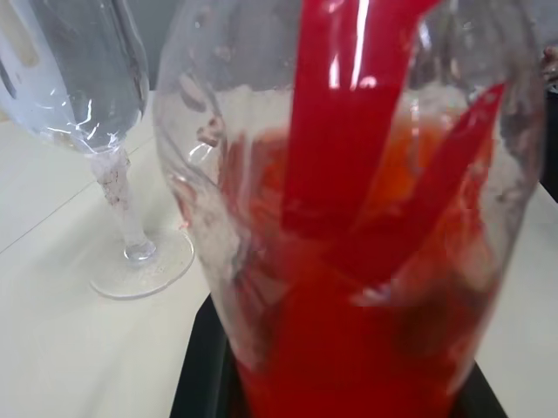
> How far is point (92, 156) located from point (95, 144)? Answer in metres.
0.009 m
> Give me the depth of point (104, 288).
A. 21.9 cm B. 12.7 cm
A. 21.9 cm
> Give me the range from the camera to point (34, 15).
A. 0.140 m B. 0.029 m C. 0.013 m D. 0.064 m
A. 0.140 m
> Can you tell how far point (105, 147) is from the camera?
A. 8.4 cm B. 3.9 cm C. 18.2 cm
C. 18.2 cm
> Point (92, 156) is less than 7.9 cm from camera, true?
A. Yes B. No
B. No
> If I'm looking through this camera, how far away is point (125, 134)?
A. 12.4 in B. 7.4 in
B. 7.4 in
